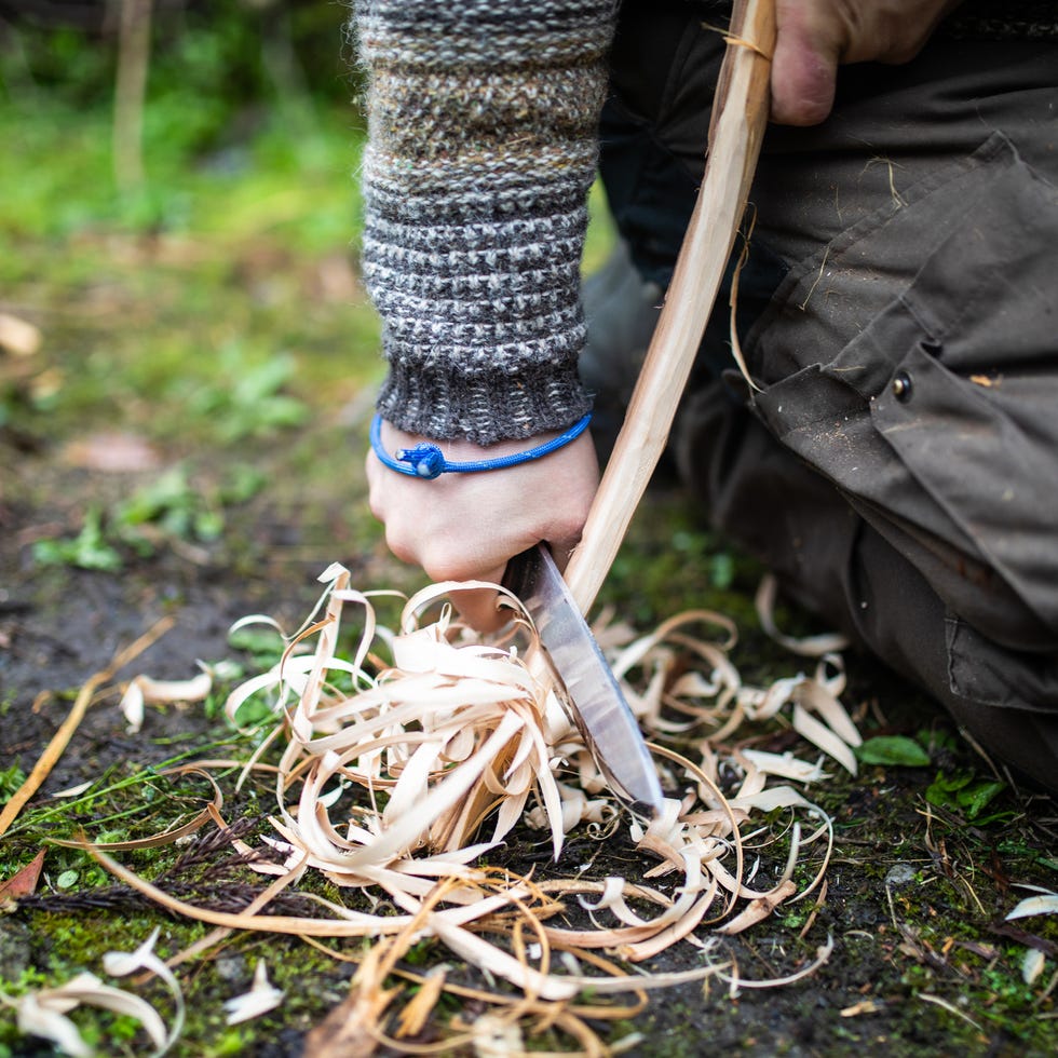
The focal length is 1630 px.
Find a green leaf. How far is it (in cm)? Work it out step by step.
Location: (893, 751)
Endpoints: (857, 749), (928, 755)
Size in the image = √((928 − 857)² + (755 − 749)²) = 71 px
True size ≈ 2.6 cm
Depth = focal length × true size / size in the image = 1630 × 2.6 / 71 = 59.7 cm
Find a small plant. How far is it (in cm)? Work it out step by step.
Location: (249, 397)
Endpoints: (190, 403), (303, 402)
Size in the image = √((303 − 190)² + (403 − 402)²) = 113 px
True size ≈ 6.3 cm
Depth = focal length × true size / size in the image = 1630 × 6.3 / 113 = 90.9 cm
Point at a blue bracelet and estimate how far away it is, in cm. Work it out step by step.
Location: (438, 464)
Endpoints: (380, 460), (583, 432)
Size in the image = √((583 − 380)² + (460 − 432)²) = 205 px
True size ≈ 7.0 cm
Depth = focal length × true size / size in the image = 1630 × 7.0 / 205 = 55.7 cm
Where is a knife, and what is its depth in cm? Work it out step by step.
Location: (585, 680)
Endpoints: (523, 553), (652, 816)
Size in the image = √((652 − 523)² + (816 − 553)²) = 293 px
True size ≈ 9.5 cm
Depth = focal length × true size / size in the image = 1630 × 9.5 / 293 = 52.8 cm
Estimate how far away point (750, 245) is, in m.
0.58
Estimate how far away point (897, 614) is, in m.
0.58
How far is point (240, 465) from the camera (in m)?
0.84
